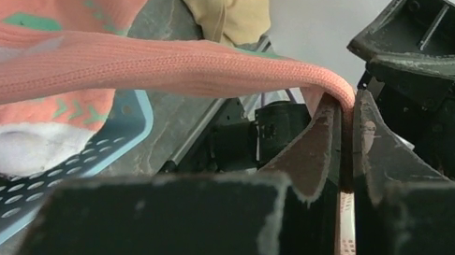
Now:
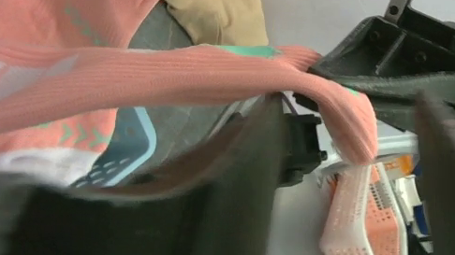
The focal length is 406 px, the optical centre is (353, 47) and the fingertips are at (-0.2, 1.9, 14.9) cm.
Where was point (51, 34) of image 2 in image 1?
[51, 2]
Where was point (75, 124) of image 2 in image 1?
[70, 100]
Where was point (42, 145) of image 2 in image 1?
[34, 120]
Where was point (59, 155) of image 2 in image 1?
[52, 131]
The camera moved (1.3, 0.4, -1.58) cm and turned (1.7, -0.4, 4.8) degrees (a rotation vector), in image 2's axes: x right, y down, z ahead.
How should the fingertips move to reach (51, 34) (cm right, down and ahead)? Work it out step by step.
In image 1: (51, 2)
Lens distortion: small
With the camera's turn undone = (51, 2) rotated by (-1.7, 0.4, -4.8) degrees = (54, 39)
Parallax in y = 39 − 34 = 5 px, too small to triangulate
Depth ≈ 24.4 cm
Right of the camera ≈ -18.4 cm
Down from the camera ≈ -0.8 cm
Offset = (right, down, depth) − fingertips = (-18.4, -0.8, 24.4) − (-0.2, 1.9, 14.9) = (-18.2, -2.7, 9.5) cm
Between the fingers? no
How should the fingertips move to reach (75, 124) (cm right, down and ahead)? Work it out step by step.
In image 1: (70, 100)
Lens distortion: small
With the camera's turn undone = (70, 100) rotated by (-1.7, 0.4, -4.8) degrees = (79, 135)
Parallax in y = 135 − 124 = 11 px
Pixels from centre = 135 − 47 = 88 px
Depth = (focal length × move down − pixels from centre × move ahead) ÷ parallax = (406 × 0.4 − 88 × (-1.58)) ÷ 11 = (162.4 − (-139.04)) ÷ 11 = 301.44 ÷ 11 = 27.4 cm
Right of the camera ≈ -19.0 cm
Down from the camera ≈ 5.3 cm
Offset = (right, down, depth) − fingertips = (-19.0, 5.3, 27.4) − (-0.2, 1.9, 14.9) = (-18.8, 3.4, 12.5) cm
Between the fingers? no
